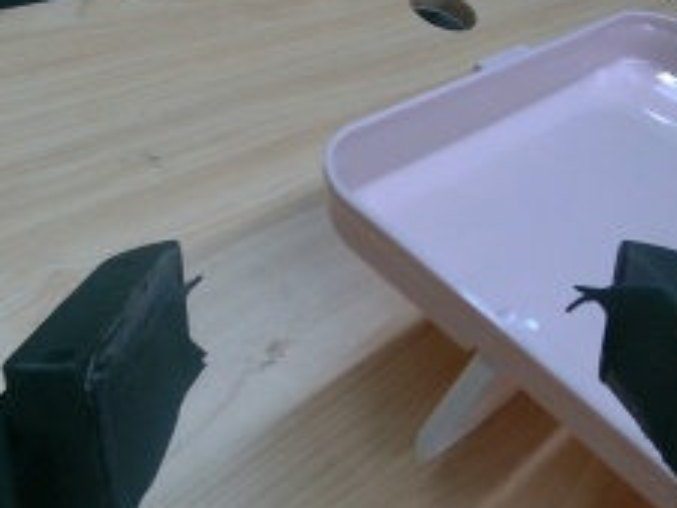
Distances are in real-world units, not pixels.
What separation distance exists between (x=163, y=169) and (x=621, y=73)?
0.218 m

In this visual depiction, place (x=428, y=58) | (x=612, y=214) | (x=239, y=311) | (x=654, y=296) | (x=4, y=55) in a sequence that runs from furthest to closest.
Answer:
(x=428, y=58), (x=4, y=55), (x=239, y=311), (x=612, y=214), (x=654, y=296)

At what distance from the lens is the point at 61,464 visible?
7.1cm

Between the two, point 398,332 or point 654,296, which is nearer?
point 654,296

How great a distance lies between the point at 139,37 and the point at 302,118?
0.101 meters

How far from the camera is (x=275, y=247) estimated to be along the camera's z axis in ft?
0.985

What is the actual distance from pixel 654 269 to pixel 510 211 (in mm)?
153

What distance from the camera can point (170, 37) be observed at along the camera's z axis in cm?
37.3

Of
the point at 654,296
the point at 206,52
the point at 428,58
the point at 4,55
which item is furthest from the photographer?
the point at 428,58

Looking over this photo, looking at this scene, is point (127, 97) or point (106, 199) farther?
point (127, 97)

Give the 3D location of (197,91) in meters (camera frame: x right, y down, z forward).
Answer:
(-0.074, -0.085, 0.352)

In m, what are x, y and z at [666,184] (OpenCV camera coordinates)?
(0.134, -0.028, 0.266)

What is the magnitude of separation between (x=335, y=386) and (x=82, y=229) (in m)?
0.127

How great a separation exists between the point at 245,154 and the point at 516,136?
0.135 meters

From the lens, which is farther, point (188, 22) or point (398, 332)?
point (188, 22)

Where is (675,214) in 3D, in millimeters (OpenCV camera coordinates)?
(133, -15, 256)

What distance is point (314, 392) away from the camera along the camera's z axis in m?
0.261

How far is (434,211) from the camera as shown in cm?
23.3

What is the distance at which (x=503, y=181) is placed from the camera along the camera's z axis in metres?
0.251

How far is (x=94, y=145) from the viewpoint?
312 mm

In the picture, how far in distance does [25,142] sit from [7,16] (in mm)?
93

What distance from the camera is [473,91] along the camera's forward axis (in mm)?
244

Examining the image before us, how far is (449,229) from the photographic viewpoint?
0.751ft
